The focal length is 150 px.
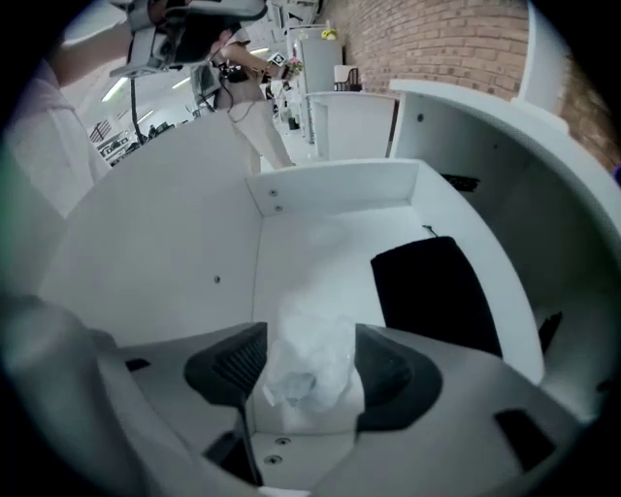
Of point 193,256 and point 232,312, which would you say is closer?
point 193,256

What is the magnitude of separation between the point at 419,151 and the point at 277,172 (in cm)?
25.3

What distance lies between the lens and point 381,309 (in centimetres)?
16.4

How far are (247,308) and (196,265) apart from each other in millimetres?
94

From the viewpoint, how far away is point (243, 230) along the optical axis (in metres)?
0.184

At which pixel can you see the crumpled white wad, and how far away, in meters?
(308,367), 0.138 meters

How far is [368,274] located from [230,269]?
171 millimetres

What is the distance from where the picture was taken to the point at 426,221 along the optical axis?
0.698 feet

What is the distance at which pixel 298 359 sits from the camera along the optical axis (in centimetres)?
14.3

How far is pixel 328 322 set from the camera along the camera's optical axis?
0.164 meters

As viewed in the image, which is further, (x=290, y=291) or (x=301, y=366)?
(x=290, y=291)

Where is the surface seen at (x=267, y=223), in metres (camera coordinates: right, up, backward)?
(-0.081, 0.046, -0.256)

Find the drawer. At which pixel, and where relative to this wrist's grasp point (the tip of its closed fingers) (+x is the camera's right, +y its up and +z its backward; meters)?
[329,190], offset (0.036, 0.151, -0.128)

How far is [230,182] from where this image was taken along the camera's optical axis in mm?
159

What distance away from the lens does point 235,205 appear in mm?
169

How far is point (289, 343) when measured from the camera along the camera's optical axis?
6.09 inches

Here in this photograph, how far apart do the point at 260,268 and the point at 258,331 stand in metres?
0.141

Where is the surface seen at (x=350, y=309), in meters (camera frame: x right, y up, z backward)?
(0.048, -0.074, -0.169)

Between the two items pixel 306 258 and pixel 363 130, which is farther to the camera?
pixel 363 130
